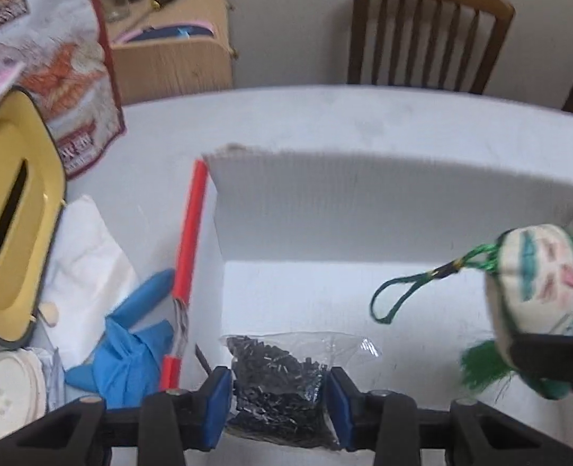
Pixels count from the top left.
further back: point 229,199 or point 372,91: point 372,91
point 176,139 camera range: 0.365 metres
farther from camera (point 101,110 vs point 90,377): point 101,110
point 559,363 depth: 0.103 metres
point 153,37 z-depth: 0.452 metres
